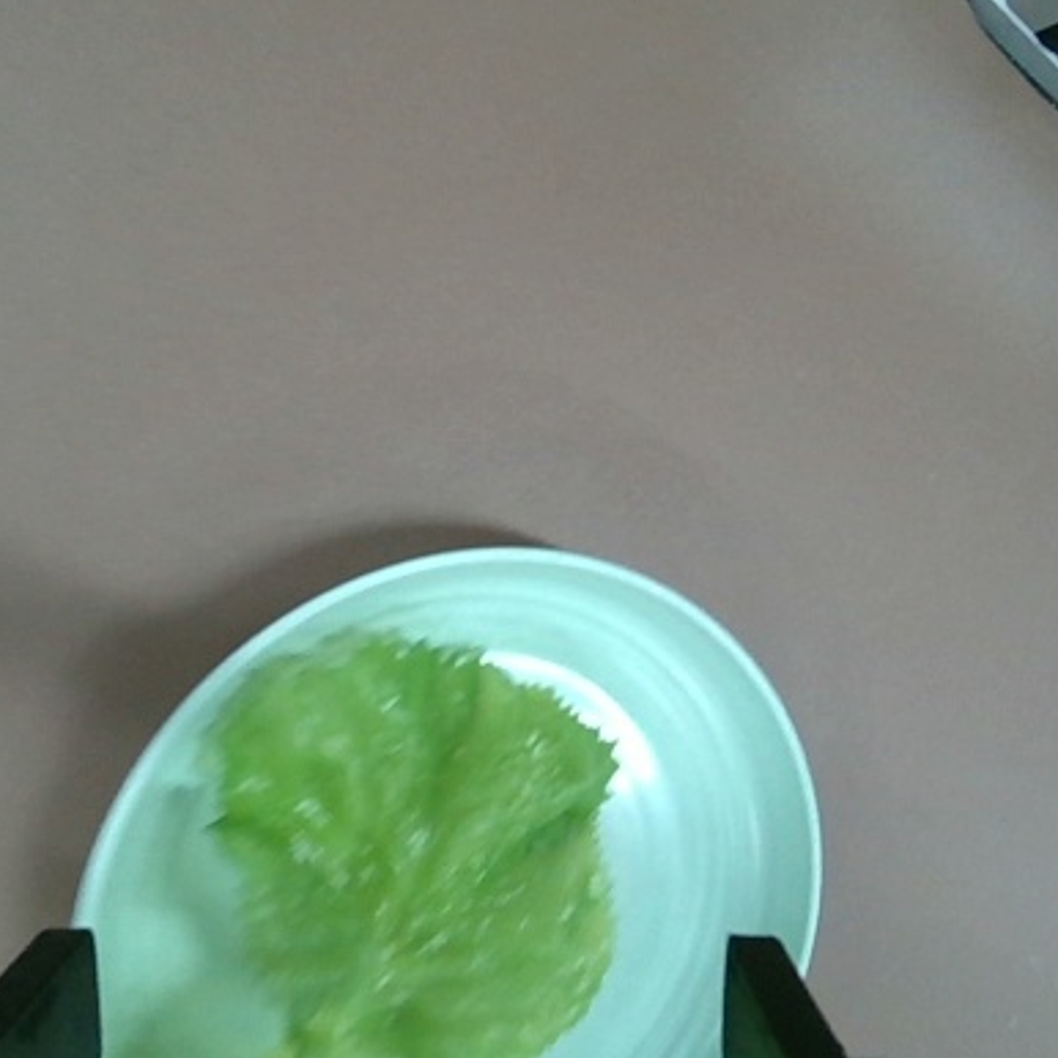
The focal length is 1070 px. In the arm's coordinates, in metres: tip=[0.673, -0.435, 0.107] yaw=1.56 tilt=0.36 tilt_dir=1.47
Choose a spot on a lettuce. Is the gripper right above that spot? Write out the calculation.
Lettuce: at (409, 793)
Spot straight below the gripper: (291, 809)
Error right in the picture ≈ 0.030 m
Error up in the picture ≈ 0.000 m
Picture right, in the arm's axes = (cos(yaw), sin(yaw)) = (cos(1.56), sin(1.56)) = (0.011, 1.000)
Picture up, in the arm's axes = (-sin(yaw), cos(yaw)) = (-1.000, 0.011)
Move = error right · picture right + error up · picture up = 0.030 · (0.011, 1.000) + 0.000 · (-1.000, 0.011) = (0.000, 0.030) m
Goal = tip + move = (0.673, -0.435) + (0.000, 0.030) = (0.673, -0.405) m
Distance to move = √(0.000² + 0.030²) = 0.030 m
Lined up (within 0.02 m)? 0.030 ≥ 0.02, so no
